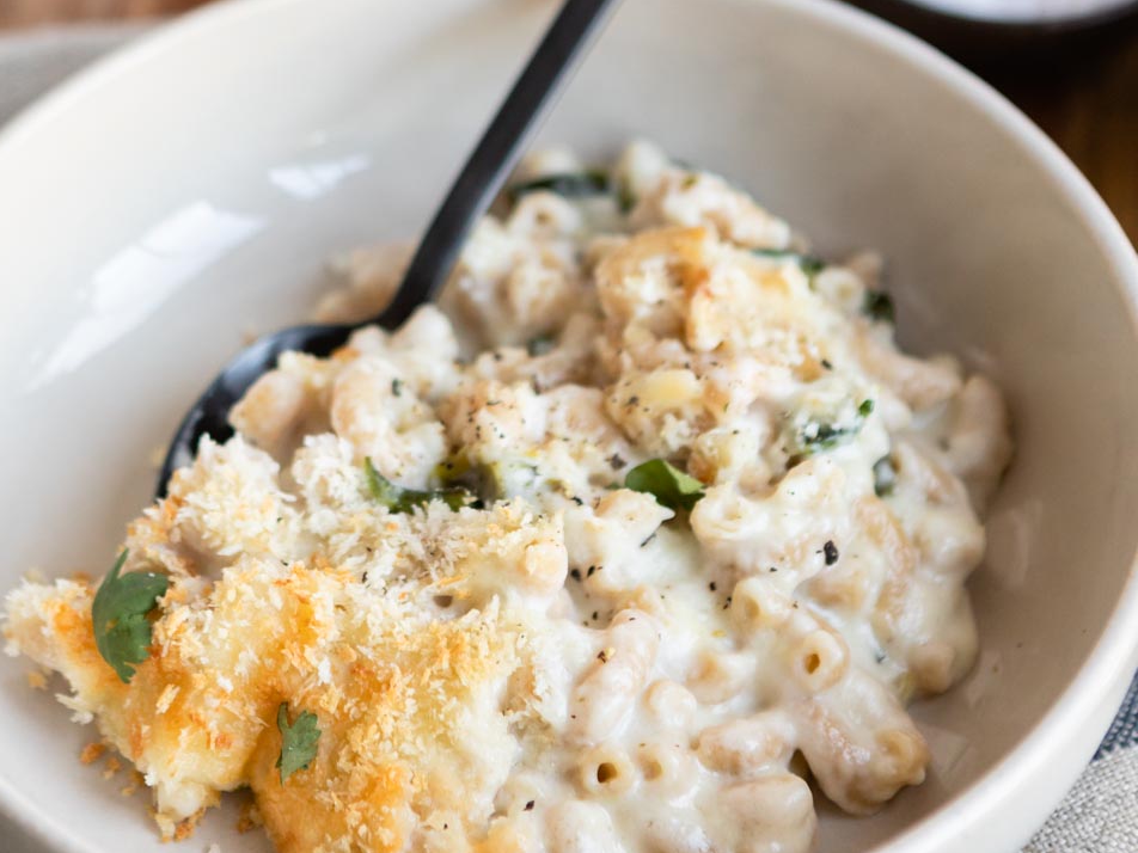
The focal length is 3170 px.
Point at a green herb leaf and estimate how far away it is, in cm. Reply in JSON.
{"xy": [126, 617], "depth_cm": 44.1}
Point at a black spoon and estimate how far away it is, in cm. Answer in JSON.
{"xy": [551, 48], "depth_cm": 51.1}
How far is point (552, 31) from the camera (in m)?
0.513
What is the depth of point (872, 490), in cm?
45.5
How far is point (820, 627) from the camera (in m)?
0.437
